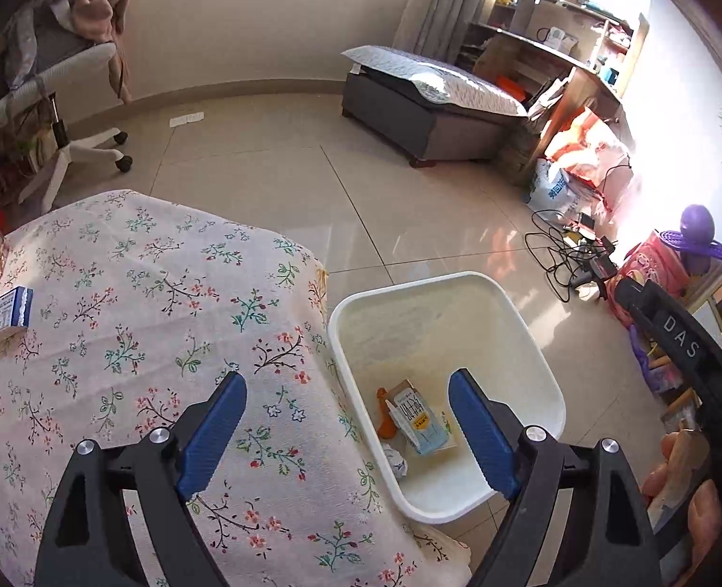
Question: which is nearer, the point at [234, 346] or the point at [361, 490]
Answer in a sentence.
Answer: Between the point at [361, 490] and the point at [234, 346], the nearer to the camera turns out to be the point at [361, 490].

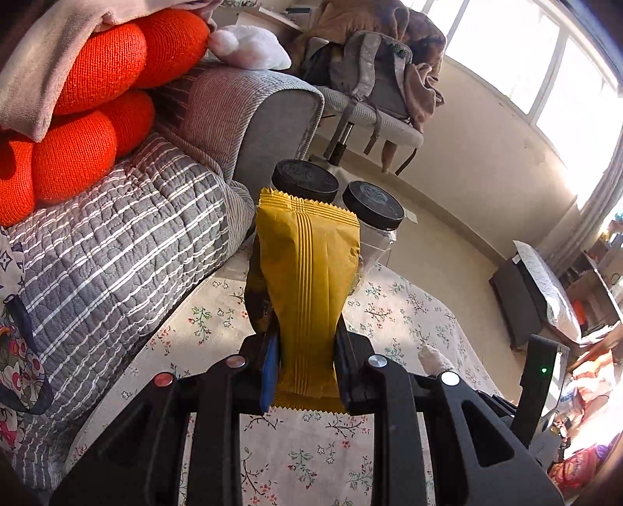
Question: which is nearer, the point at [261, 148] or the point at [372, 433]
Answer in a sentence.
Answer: Between the point at [372, 433] and the point at [261, 148], the nearer to the camera turns out to be the point at [372, 433].

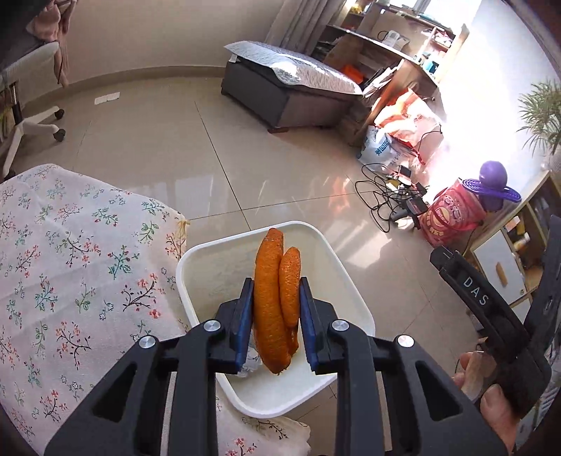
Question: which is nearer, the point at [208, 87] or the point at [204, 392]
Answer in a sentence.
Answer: Between the point at [204, 392] and the point at [208, 87], the nearer to the camera turns out to be the point at [204, 392].

